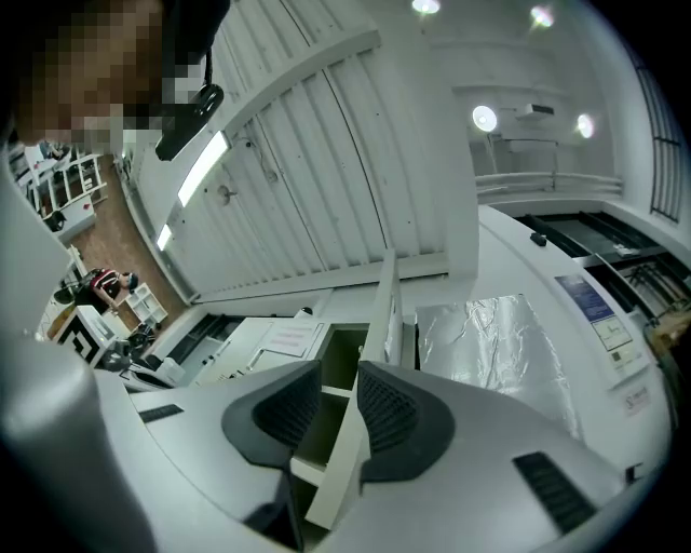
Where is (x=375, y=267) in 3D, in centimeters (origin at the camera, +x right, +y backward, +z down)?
(33.5, -159.4, -14.5)

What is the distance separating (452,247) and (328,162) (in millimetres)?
1219

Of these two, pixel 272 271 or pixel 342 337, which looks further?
pixel 272 271

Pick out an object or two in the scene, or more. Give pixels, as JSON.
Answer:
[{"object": "swung-out door", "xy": [380, 313]}]

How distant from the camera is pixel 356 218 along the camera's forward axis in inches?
56.74

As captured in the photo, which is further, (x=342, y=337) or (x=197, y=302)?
(x=197, y=302)

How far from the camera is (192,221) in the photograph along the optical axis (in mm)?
2193

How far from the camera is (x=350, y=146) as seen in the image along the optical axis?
1095 mm

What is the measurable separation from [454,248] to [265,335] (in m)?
1.34

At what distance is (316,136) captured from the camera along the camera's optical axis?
110.1cm

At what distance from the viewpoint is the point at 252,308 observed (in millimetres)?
2459

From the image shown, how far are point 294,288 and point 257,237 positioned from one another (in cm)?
82.0

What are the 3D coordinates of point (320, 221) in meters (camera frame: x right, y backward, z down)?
(-0.211, -1.565, -0.597)

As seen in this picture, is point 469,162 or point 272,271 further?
point 272,271

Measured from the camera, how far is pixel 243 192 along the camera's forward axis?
5.252ft

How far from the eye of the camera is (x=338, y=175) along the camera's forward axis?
1260 mm

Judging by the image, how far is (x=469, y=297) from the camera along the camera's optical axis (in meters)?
0.99

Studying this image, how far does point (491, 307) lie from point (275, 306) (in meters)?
2.25
